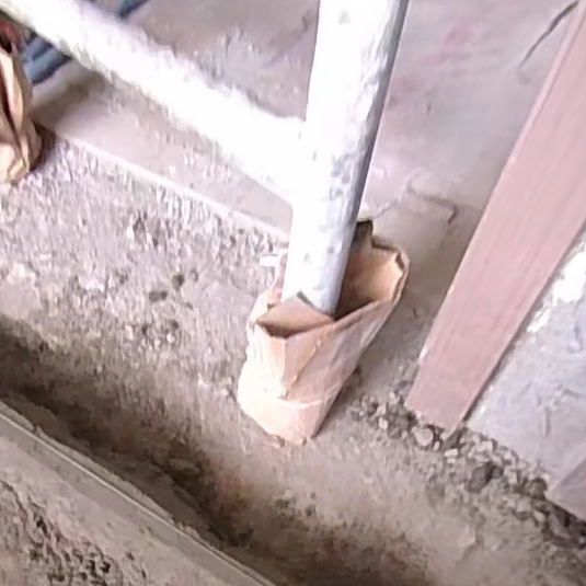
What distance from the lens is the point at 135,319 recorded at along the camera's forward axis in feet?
2.70

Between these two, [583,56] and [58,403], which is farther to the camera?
[58,403]

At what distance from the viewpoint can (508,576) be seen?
650 millimetres

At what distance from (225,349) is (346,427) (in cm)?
17.4

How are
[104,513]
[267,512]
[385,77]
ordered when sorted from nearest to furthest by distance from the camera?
1. [385,77]
2. [104,513]
3. [267,512]

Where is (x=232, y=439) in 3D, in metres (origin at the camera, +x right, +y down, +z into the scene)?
(-0.068, 0.165, 0.723)

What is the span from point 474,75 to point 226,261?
0.52 metres

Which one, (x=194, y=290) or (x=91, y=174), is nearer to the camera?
(x=194, y=290)

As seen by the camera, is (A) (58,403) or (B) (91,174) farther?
(B) (91,174)

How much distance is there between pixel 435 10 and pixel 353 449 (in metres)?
0.91

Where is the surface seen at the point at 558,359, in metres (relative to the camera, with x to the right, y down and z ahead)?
(0.233, 0.064, 0.631)

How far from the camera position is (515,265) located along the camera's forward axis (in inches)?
21.87

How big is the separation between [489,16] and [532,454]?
818 mm

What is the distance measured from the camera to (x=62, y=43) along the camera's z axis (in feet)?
2.04

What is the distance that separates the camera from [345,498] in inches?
27.04

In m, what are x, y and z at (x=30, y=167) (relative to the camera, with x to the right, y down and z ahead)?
(-0.396, -0.188, 0.982)

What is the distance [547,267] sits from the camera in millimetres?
546

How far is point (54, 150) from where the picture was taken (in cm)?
100.7

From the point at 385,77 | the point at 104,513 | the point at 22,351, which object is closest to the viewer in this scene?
the point at 385,77

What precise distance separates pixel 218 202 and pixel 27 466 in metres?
0.47

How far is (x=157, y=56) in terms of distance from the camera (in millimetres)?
564

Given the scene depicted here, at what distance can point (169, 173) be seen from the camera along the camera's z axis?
97.3 centimetres

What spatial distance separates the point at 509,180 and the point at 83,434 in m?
0.48
